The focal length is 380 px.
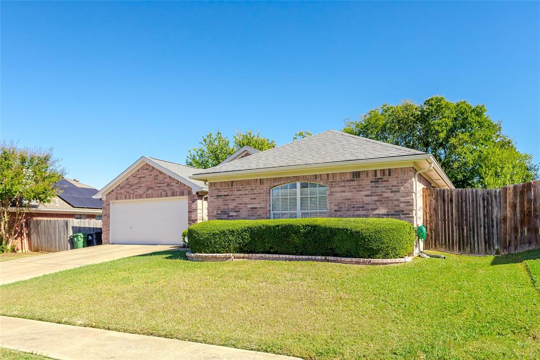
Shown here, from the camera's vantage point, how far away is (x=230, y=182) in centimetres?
1412

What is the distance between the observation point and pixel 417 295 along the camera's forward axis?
267 inches

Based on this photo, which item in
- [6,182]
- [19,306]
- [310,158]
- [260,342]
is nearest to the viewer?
[260,342]

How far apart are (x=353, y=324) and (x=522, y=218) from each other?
796cm

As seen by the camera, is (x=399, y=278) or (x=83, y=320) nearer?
(x=83, y=320)

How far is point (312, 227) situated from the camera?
1038 centimetres

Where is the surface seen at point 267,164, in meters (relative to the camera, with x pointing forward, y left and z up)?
(13.44, 0.10, 0.55)

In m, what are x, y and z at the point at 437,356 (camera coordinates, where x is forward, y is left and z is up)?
(4.52, -1.99, -2.10)

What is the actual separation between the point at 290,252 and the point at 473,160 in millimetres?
25046

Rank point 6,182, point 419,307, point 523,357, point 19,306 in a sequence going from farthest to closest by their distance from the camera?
point 6,182, point 19,306, point 419,307, point 523,357

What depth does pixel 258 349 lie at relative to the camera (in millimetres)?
5062

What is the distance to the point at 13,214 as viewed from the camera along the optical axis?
2102 cm

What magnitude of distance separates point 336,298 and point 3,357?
5.14m

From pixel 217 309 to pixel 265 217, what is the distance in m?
6.54

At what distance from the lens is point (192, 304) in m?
7.18

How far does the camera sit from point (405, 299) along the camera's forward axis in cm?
664

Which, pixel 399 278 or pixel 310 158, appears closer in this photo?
pixel 399 278

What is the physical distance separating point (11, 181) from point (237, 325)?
720 inches

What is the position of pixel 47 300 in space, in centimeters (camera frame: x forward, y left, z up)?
(823, 482, -261)

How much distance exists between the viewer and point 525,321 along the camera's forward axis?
530 cm

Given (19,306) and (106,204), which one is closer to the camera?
(19,306)

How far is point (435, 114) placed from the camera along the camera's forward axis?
32.7 m

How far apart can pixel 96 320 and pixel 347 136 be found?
36.0 ft
